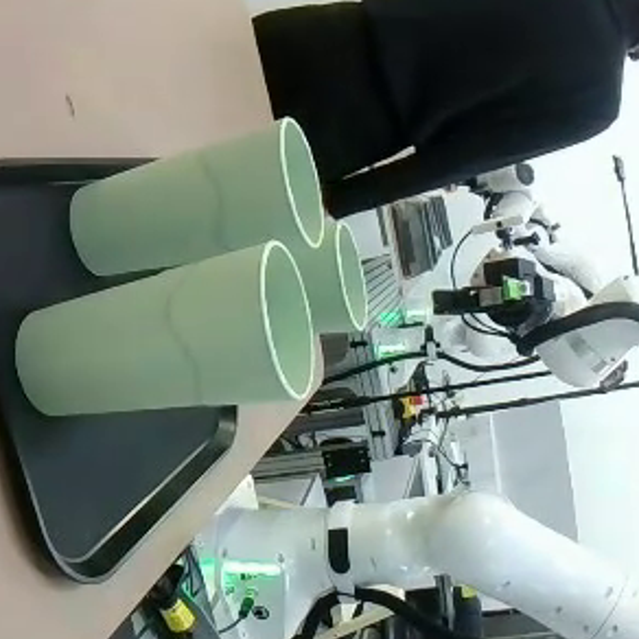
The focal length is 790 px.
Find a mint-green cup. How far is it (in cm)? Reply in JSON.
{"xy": [239, 193], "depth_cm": 46.8}
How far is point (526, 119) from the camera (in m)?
1.169
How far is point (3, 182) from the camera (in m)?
0.440
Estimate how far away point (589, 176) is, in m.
3.314
